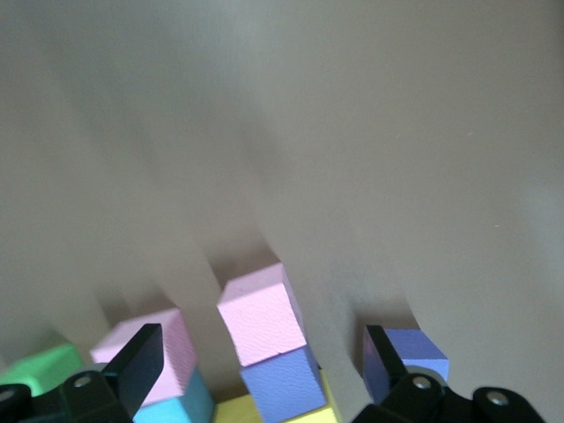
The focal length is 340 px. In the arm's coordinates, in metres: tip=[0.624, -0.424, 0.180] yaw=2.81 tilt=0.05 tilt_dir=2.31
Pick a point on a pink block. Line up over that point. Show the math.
Pink block: pixel (256, 312)
Spot straight below the gripper: (267, 256)
Gap right in the picture ~ -0.010 m
Gap up in the picture ~ -0.033 m
Picture right, in the arm's axes = (cos(yaw), sin(yaw)) = (cos(2.81), sin(2.81)) = (-0.946, 0.326)
Picture up, in the arm's axes = (-sin(yaw), cos(yaw)) = (-0.326, -0.946)
Move = gap right * picture right + gap up * picture up = -0.010 * (-0.946, 0.326) + (-0.033) * (-0.326, -0.946) = (0.020, 0.028) m
Target = tip + move = (0.624, -0.424) + (0.020, 0.028) = (0.644, -0.396) m
Distance to move = sqrt(0.020**2 + 0.028**2) = 0.034 m
Lined up to begin with (within 0.02 m)? 0.034 >= 0.02, so no
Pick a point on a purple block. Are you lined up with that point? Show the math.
Purple block: pixel (282, 383)
Spot straight below the gripper: (267, 256)
Gap right in the picture ~ 0.011 m
Gap up in the picture ~ -0.101 m
Picture right, in the arm's axes = (cos(yaw), sin(yaw)) = (cos(2.81), sin(2.81)) = (-0.946, 0.326)
Picture up, in the arm's axes = (-sin(yaw), cos(yaw)) = (-0.326, -0.946)
Move = gap right * picture right + gap up * picture up = 0.011 * (-0.946, 0.326) + (-0.101) * (-0.326, -0.946) = (0.023, 0.099) m
Target = tip + move = (0.624, -0.424) + (0.023, 0.099) = (0.647, -0.325) m
Distance to move = sqrt(0.023**2 + 0.099**2) = 0.102 m
Lined up (within 0.02 m)? 0.102 >= 0.02, so no
